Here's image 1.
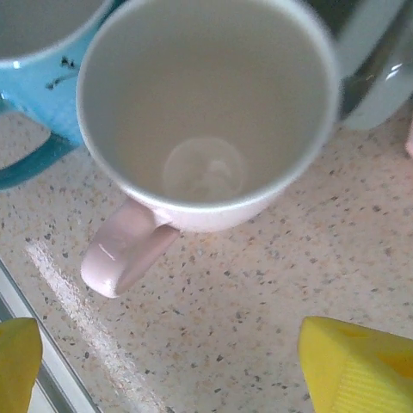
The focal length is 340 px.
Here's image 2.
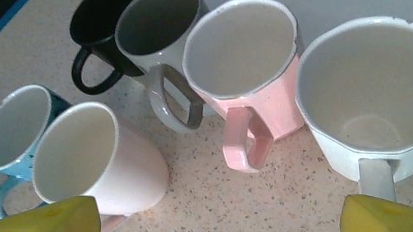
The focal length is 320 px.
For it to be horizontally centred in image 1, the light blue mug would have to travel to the right.
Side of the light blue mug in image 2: left.
